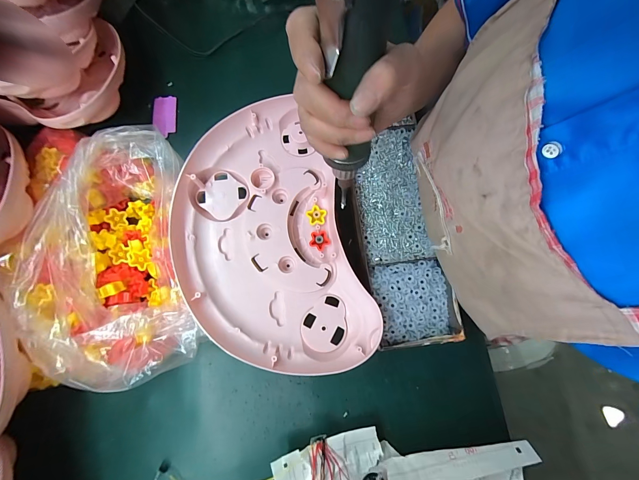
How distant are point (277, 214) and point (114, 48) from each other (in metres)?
0.376

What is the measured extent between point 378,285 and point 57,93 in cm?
45.4

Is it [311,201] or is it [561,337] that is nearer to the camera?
[561,337]

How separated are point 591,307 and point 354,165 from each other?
0.611 ft

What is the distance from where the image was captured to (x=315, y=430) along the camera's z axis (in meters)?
0.356

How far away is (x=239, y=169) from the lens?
38.7cm

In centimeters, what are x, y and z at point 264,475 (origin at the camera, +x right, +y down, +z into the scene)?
(-6.5, 27.6, 34.1)

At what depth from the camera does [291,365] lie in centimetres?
31.9

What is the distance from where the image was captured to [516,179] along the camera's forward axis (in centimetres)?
19.4

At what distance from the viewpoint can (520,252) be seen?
0.654 feet

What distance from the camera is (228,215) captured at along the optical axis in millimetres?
375

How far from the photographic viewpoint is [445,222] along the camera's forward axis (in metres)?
0.289

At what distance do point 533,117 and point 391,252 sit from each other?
21.0cm

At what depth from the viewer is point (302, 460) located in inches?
12.96

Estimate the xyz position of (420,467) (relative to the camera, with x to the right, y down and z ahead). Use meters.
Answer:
(0.113, 0.253, 0.323)

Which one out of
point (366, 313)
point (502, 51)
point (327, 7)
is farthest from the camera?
point (366, 313)

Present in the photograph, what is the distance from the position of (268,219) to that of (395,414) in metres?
0.293

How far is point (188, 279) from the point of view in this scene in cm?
34.0

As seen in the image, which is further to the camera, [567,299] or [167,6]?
[167,6]

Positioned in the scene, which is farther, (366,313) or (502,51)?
(366,313)

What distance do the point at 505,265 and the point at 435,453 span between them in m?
0.254

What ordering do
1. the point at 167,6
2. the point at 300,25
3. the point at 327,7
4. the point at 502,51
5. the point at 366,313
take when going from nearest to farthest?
the point at 327,7, the point at 300,25, the point at 502,51, the point at 366,313, the point at 167,6

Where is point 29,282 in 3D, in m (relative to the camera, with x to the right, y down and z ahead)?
(-0.316, 0.047, 0.317)
